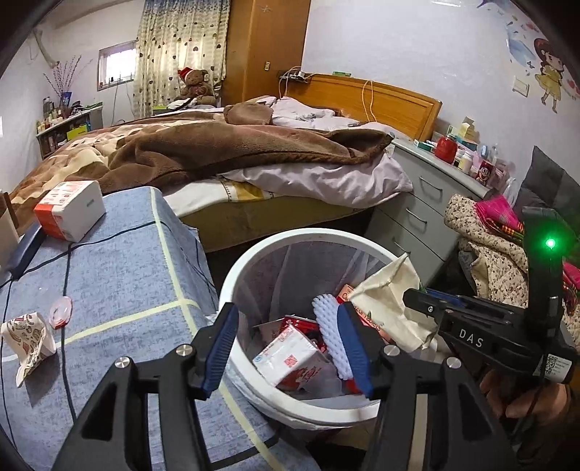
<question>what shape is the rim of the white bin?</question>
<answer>round, like an oval from this angle</answer>
<question>What's the range from the camera to the blue cloth-covered table at 119,275 in cm?</question>
<answer>I'd estimate 21.0 centimetres.</answer>
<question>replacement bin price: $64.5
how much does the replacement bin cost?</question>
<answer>$64.5</answer>
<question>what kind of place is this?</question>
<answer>it looks like a lived-in bedroom with a bed by the wall.</answer>
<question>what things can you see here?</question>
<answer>there's a bin with boxes and other bits in it, a cloth-covered table, a bed with blankets, a set of drawers and some black gripper parts.</answer>
<question>Guess how far the surface at 274,237 is from the lens. (in cm)</question>
<answer>About 28.2 centimetres.</answer>
